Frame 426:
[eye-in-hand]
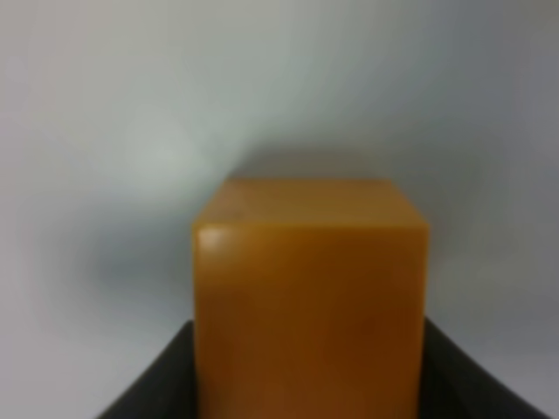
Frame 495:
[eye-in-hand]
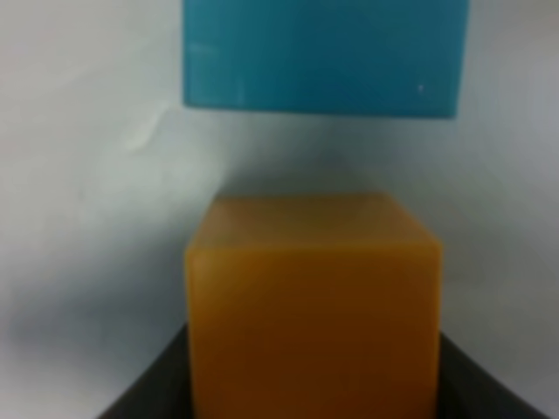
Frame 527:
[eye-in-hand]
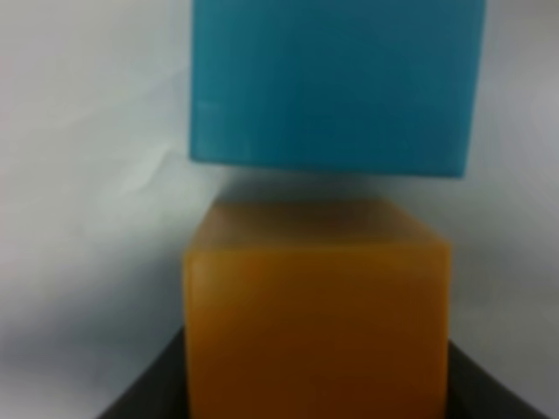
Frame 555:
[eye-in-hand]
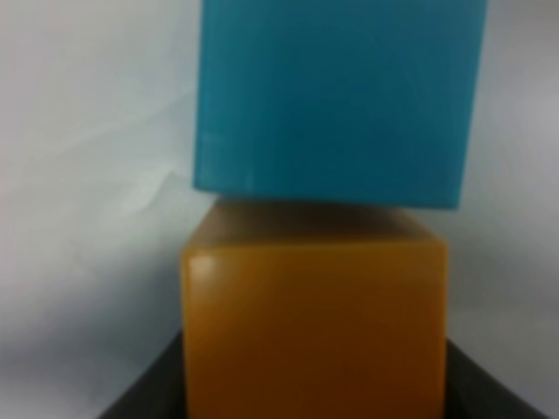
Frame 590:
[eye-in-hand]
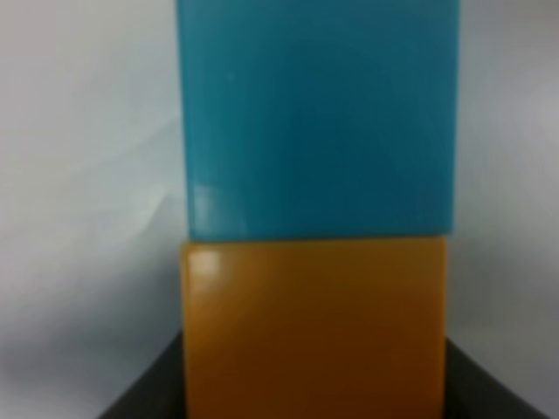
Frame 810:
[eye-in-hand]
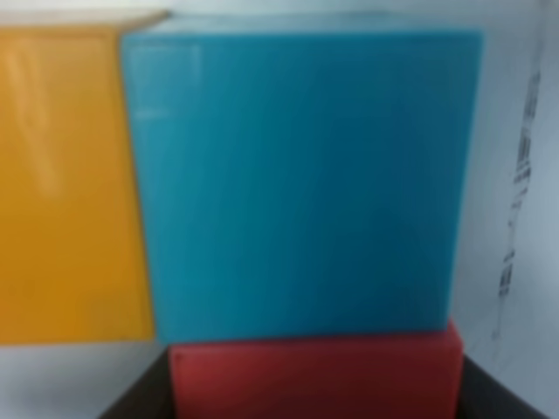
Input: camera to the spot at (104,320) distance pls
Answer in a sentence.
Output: Measured from the camera, the spot at (104,320) is 8.7 cm away.
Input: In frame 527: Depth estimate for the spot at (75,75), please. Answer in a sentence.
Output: The depth at the spot at (75,75) is 12.1 cm.
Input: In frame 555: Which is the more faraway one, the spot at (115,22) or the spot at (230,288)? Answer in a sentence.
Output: Of the spot at (115,22) and the spot at (230,288), the more distant from the viewpoint is the spot at (115,22).
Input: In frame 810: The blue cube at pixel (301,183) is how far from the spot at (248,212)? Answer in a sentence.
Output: Measured in 3D, the distance from the spot at (248,212) to the blue cube at pixel (301,183) is 0.9 cm.
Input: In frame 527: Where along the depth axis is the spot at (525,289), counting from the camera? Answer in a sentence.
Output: Looking through the camera, the spot at (525,289) is about 13.4 cm away.
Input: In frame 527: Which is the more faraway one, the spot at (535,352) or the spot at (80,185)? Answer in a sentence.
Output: Depth comparison of the spot at (535,352) and the spot at (80,185): the farther is the spot at (80,185).
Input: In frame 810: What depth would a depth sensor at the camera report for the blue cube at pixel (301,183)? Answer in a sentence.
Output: By my estimate, the blue cube at pixel (301,183) is 7.5 cm from the camera.
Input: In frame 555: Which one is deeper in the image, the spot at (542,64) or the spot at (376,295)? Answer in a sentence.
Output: Ranking the spot at (376,295) and the spot at (542,64) by depth, the farther comes out as the spot at (542,64).
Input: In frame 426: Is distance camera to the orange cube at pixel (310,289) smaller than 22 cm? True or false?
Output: true
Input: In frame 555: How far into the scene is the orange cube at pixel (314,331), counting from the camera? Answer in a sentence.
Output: By my estimate, the orange cube at pixel (314,331) is 8.4 cm from the camera.
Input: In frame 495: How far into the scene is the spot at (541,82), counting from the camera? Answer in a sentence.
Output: The spot at (541,82) sits 12.9 cm from the camera.
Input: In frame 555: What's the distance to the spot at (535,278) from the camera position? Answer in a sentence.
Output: The distance from the camera to the spot at (535,278) is 13.6 cm.
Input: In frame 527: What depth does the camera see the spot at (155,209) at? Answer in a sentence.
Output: The distance from the camera to the spot at (155,209) is 12.7 cm.
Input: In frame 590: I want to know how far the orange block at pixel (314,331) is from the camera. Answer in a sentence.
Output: The estimated depth of the orange block at pixel (314,331) from the camera is 8.6 cm.
